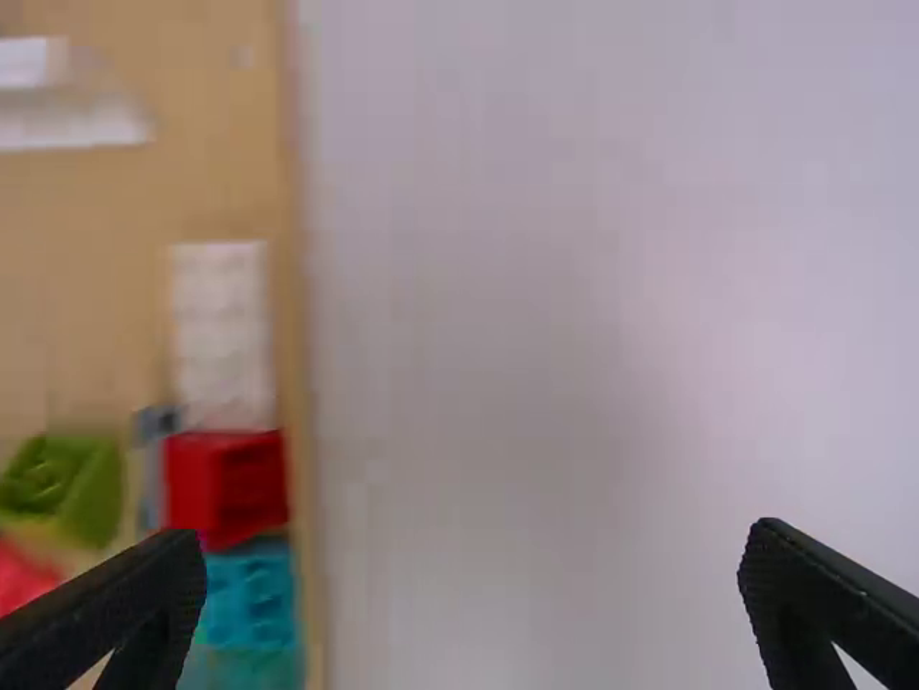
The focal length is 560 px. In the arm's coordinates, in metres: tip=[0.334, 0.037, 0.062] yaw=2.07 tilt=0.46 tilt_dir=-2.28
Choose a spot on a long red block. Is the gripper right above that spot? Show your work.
Long red block: pixel (224, 477)
Where the gripper would land: (522, 445)
Error right in the image ~ -0.089 m
Error up in the image ~ -0.006 m
Image right, in the arm's axes = (cos(yaw), sin(yaw)) = (cos(2.07), sin(2.07)) = (-0.479, 0.878)
Image up, in the arm's axes = (-sin(yaw), cos(yaw)) = (-0.878, -0.479)
Move = error right * image right + error up * image up = -0.089 * (-0.479, 0.878) + (-0.006) * (-0.878, -0.479) = (0.048, -0.075) m
Goal = tip + move = (0.334, 0.037) + (0.048, -0.075) = (0.382, -0.038) m
Length of the move = sqrt(0.048**2 + (-0.075)**2) = 0.089 m
Lined up (within 0.02 m)? 0.089 >= 0.02, so no
